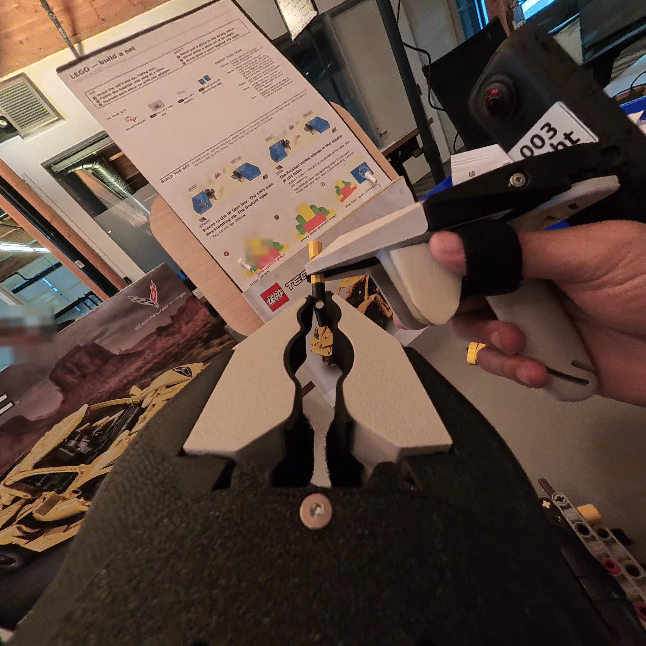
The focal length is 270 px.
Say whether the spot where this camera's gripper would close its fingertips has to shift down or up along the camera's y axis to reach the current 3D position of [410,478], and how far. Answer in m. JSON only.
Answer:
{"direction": "down", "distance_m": 0.049}

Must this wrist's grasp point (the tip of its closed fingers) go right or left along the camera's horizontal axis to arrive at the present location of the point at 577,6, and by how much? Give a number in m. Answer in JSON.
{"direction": "right", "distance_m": 3.681}

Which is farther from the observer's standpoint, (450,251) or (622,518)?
(622,518)

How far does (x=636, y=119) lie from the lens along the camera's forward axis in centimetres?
34.3

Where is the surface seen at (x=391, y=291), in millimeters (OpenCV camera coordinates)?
(42, -19, 165)

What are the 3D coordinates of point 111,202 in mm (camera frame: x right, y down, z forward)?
(-2485, -1424, 3190)

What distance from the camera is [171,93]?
1.256ft

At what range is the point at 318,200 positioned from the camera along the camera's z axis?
394 millimetres

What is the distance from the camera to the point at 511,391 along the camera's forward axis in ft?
0.830

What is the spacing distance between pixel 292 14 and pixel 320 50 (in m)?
2.227

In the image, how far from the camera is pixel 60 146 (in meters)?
2.701

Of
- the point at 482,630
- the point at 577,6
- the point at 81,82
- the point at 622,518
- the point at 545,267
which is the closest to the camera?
the point at 482,630

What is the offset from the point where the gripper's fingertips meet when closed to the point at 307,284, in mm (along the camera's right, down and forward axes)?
(-19, -33, 181)

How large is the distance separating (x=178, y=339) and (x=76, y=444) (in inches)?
6.11

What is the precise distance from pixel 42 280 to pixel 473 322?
4691 millimetres

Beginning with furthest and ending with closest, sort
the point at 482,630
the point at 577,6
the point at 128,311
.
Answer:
1. the point at 577,6
2. the point at 128,311
3. the point at 482,630

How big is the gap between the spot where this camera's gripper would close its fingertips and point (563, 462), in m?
0.210

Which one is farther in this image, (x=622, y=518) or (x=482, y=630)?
(x=622, y=518)

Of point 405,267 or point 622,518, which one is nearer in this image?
point 405,267

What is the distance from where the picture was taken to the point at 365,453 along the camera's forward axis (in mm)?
71

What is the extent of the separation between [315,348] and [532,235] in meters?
0.257

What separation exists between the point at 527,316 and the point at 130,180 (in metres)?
4.754

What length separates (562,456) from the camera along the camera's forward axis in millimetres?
197

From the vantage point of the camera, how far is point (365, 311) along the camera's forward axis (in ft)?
1.190

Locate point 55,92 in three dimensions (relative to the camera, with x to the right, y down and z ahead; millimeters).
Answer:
(-2552, -2202, 2584)

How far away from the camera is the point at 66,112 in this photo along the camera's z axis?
265.3cm

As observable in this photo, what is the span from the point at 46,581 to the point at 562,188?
57.3 cm
